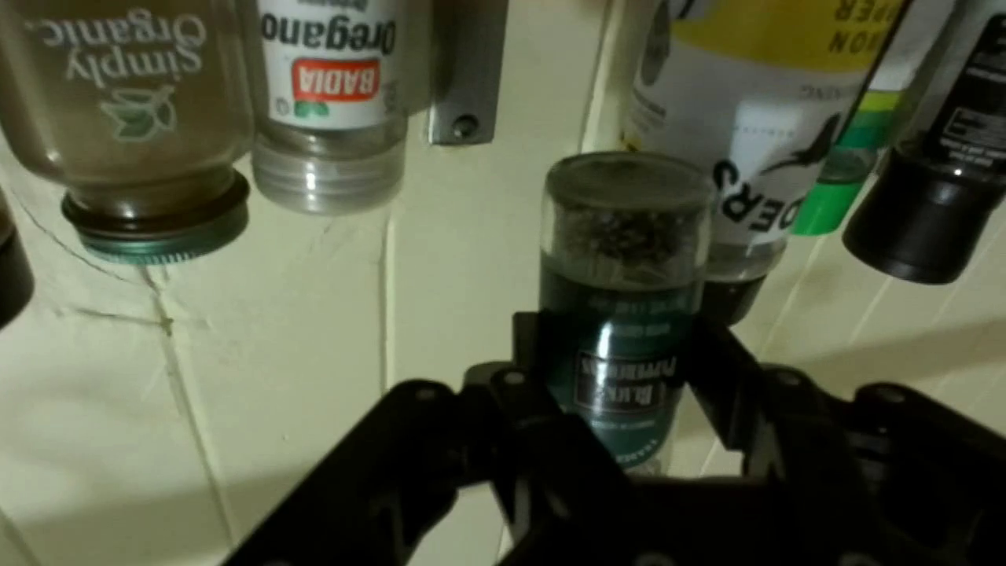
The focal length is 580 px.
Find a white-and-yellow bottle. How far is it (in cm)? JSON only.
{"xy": [730, 118], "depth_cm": 16.1}
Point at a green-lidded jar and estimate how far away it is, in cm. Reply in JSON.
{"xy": [126, 118], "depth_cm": 12.2}
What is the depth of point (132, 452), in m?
0.26
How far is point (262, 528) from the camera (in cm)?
8.3
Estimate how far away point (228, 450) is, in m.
0.28
